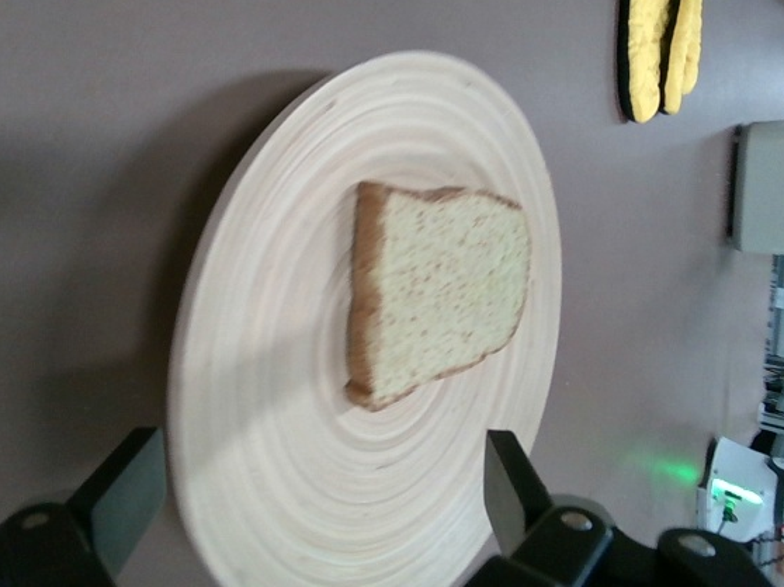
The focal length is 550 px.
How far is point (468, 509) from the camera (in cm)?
35.8
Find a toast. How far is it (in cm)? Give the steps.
Position in the image: (446, 285)
Edge pixels: (433, 379), (445, 187)
Apparent span = √((445 - 433)² + (379 - 187)²) = 192 px
Real span ≈ 11.0 cm
Depth = focal length × real span / apparent span = 550 × 11.0 / 192 = 31.5 cm
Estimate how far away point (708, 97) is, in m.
0.86
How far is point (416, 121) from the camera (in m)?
0.28
